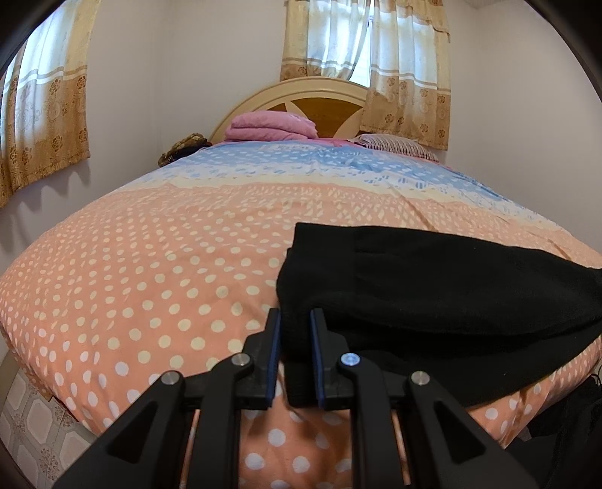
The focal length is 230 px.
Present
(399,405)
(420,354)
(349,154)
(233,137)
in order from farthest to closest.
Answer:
(233,137)
(349,154)
(420,354)
(399,405)

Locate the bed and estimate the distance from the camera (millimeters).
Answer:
(151, 271), 181 millimeters

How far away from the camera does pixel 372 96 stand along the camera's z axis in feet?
4.621

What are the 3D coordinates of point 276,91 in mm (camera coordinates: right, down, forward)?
(-140, -1299, 1466)

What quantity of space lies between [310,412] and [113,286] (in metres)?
0.188

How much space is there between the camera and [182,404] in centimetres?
5.7

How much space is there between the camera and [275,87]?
4.765 feet

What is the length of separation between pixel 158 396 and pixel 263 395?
35mm

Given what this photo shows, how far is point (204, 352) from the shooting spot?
0.413 feet

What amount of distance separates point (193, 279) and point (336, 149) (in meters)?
1.076

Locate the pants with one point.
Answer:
(433,286)

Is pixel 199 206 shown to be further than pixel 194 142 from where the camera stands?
No

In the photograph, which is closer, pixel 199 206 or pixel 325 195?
pixel 199 206

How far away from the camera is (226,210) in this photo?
0.307 metres

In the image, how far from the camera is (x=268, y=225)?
270mm

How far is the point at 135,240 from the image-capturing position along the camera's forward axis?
22.6 centimetres

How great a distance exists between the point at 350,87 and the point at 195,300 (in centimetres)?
192.4

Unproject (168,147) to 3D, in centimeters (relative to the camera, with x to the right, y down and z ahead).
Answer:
(-116.4, -101.4, 172.8)

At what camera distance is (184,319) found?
0.144m
